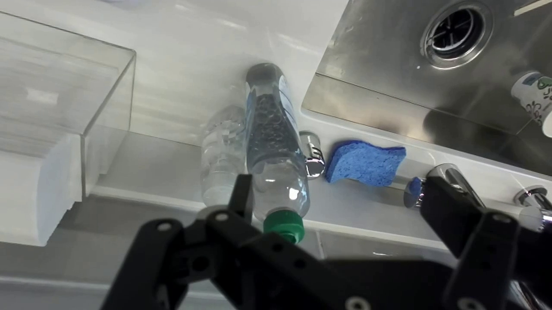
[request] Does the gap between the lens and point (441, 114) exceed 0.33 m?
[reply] yes
